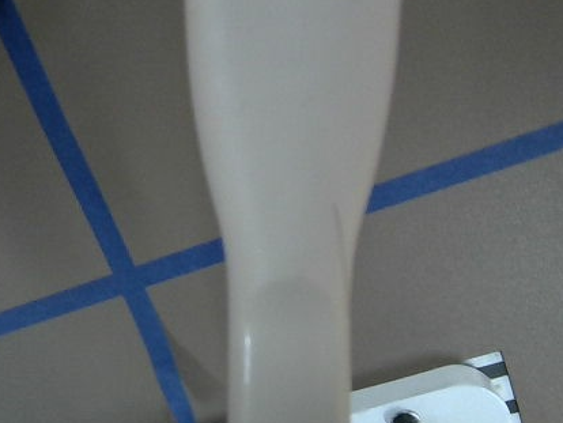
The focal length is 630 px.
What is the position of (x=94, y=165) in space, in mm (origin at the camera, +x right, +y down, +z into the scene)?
(-70, -17, 231)

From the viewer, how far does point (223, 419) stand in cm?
27.0

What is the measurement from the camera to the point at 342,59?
110mm

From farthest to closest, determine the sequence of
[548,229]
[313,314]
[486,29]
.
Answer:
[548,229], [486,29], [313,314]

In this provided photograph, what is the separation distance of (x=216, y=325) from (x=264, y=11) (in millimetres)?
168

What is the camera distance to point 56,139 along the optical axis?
0.227 metres

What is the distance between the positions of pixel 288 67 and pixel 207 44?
0.051 ft

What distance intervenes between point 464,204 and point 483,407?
0.272ft

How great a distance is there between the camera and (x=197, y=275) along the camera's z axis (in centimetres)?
24.7

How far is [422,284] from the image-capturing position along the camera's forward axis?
25.0 centimetres

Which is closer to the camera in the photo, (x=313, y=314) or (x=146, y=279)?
(x=313, y=314)

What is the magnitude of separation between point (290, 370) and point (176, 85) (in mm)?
142

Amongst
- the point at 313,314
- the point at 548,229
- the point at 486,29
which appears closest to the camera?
the point at 313,314

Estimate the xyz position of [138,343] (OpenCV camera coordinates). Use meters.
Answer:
(-0.060, 0.055, 0.257)

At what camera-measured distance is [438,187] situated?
23.7 centimetres

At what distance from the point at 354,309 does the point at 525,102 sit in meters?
0.098

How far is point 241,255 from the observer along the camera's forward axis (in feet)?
0.362

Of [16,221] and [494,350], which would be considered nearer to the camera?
[16,221]

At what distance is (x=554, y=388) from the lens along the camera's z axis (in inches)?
10.49

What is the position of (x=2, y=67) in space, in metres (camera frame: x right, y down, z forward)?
(-0.100, -0.052, 0.218)

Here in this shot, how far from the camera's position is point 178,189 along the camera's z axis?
0.235m

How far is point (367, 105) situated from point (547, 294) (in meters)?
0.172
